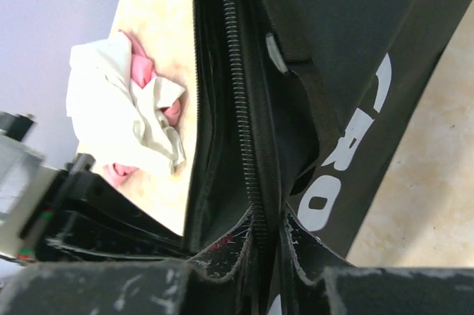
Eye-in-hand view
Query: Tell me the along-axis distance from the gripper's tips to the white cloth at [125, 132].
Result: 0.25 m
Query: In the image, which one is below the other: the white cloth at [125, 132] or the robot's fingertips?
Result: the robot's fingertips
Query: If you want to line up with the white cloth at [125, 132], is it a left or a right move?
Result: left
